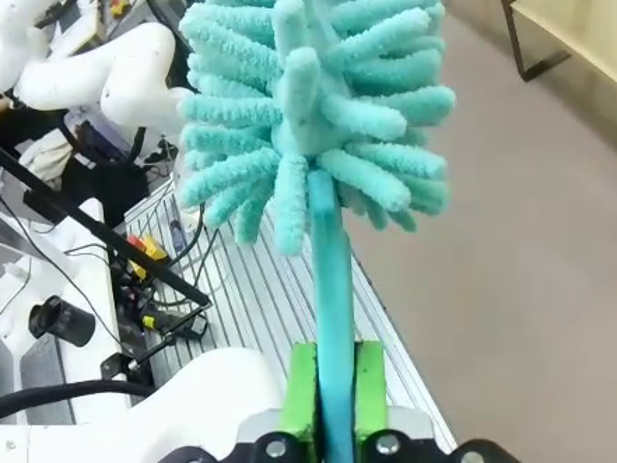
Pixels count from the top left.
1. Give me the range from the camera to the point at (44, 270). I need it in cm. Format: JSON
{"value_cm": 113.2}
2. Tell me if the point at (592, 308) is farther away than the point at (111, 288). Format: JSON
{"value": false}
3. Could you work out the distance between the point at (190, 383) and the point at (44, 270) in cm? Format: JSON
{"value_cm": 88.9}
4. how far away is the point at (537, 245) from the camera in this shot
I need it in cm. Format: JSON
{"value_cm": 62.7}
